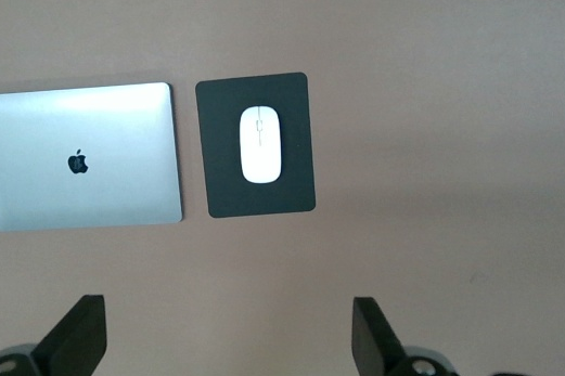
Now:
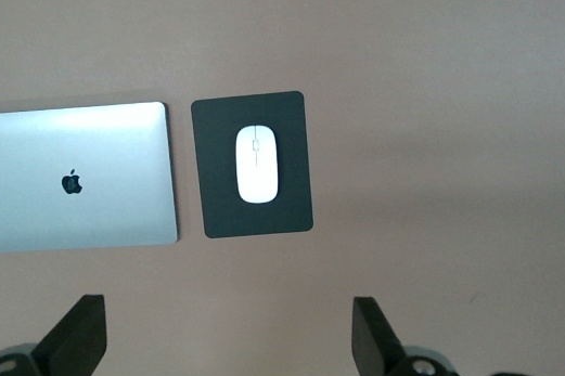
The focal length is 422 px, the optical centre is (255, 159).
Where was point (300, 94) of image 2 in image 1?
[304, 76]
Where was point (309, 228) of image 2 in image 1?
[312, 208]
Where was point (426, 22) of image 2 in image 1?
[429, 3]
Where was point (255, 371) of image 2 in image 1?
[258, 348]
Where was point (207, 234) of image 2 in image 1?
[211, 214]
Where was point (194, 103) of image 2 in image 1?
[199, 84]
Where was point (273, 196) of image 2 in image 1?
[276, 176]
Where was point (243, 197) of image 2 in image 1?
[247, 177]
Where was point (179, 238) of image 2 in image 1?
[183, 218]
